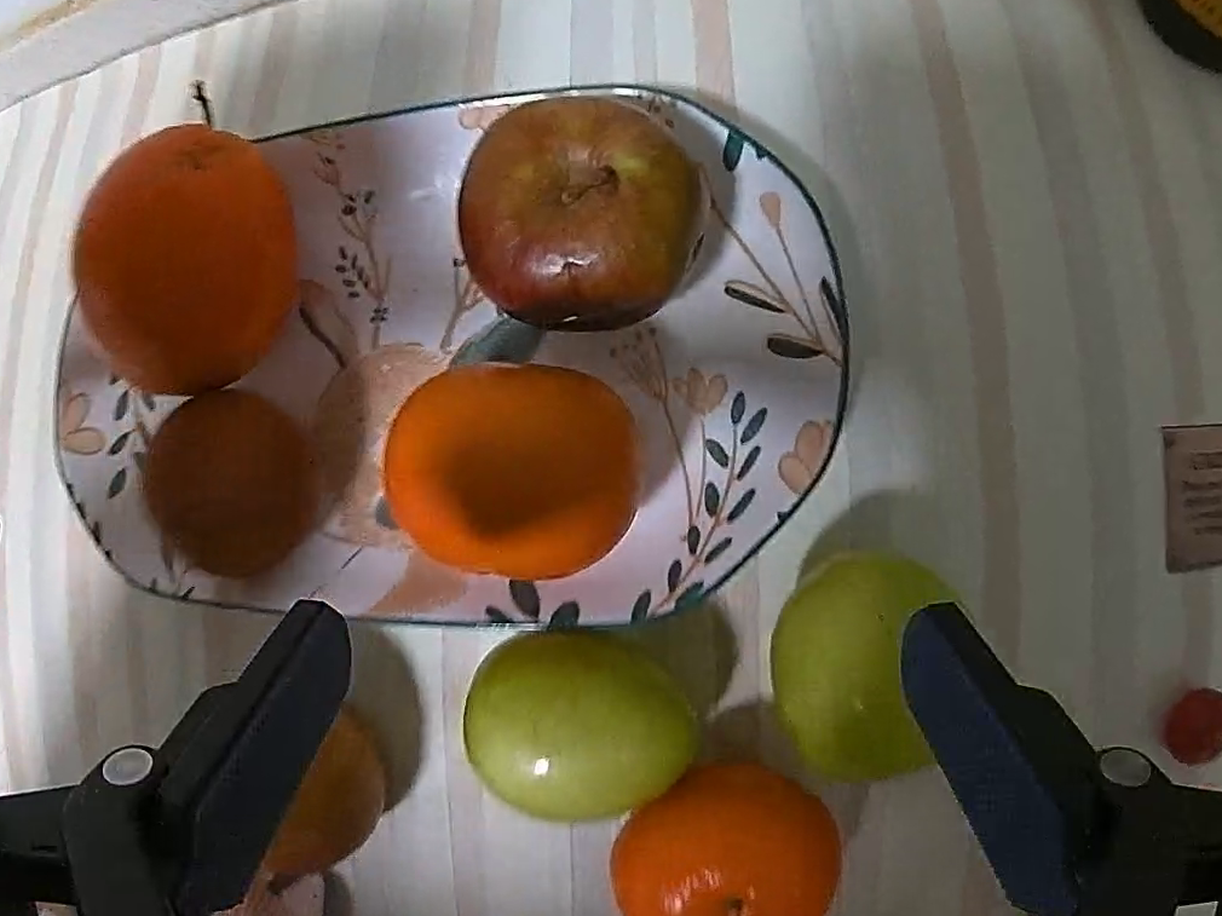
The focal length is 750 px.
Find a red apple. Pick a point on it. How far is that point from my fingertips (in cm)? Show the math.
Where the fingertips would meet: pixel (630, 611), depth ≈ 12.9 cm
Red apple: pixel (581, 225), depth ≈ 17.1 cm
Ahead = object depth − fingertip depth = 17.1 − 12.9 = 4.2 cm
Right of the fingertips ≈ -1.1 cm
Down from the fingertips ≈ -7.8 cm
Straight-line distance = √(ahead² + right² + down²) = √(4.2² + (-1.1)² + (-7.8)²) = 8.9 cm
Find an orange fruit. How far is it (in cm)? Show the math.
Pixel: (514, 473)
Edge pixels: (380, 473), (640, 473)
Size in pixels = 640 − 380 = 260 px
Actual size ≈ 6.1 cm
Depth = focal length × actual size / size in pixels = 750 × 6.1 / 260 = 17.6 cm
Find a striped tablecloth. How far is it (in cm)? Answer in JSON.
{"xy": [1053, 213], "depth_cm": 21.7}
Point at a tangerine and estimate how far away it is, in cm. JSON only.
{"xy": [726, 866], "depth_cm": 15.8}
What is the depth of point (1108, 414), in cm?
20.5
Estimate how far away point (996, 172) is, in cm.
22.2
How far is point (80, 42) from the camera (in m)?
0.265
